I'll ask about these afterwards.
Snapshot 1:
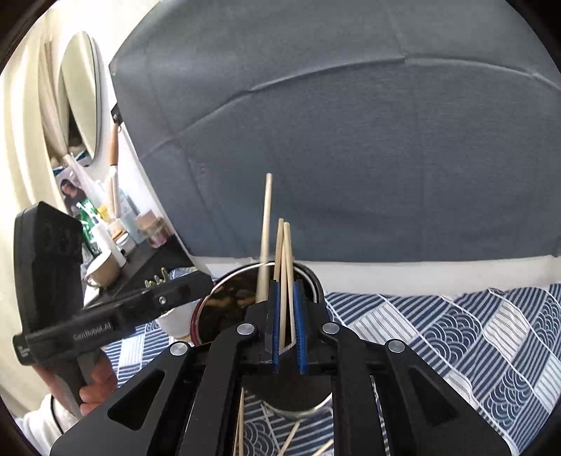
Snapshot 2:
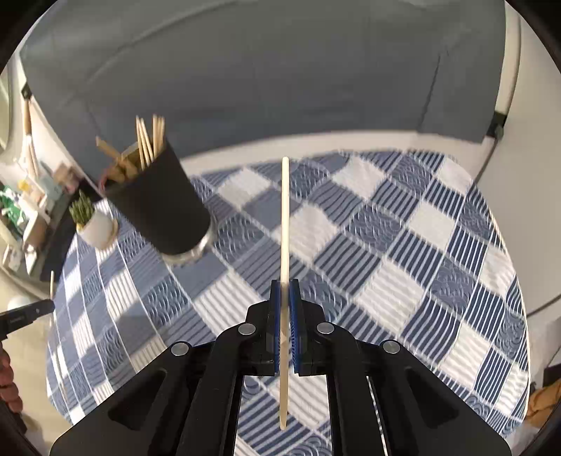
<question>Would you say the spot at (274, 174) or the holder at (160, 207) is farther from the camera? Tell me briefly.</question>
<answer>The spot at (274, 174) is farther.</answer>
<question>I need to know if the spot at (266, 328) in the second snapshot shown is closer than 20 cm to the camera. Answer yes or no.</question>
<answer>yes</answer>
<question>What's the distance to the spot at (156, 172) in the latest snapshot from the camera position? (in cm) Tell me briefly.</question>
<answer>20.0 cm, roughly.</answer>
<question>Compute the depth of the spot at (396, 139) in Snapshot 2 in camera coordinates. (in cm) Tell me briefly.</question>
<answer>Approximately 40.7 cm.</answer>
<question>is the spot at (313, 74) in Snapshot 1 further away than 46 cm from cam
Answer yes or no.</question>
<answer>no</answer>
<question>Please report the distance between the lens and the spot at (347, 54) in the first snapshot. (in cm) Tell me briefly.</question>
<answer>About 17.9 cm.</answer>
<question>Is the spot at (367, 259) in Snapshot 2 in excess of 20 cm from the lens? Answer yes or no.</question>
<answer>yes</answer>
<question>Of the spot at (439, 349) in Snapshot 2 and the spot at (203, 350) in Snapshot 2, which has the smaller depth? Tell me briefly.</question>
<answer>The spot at (203, 350) in Snapshot 2.</answer>
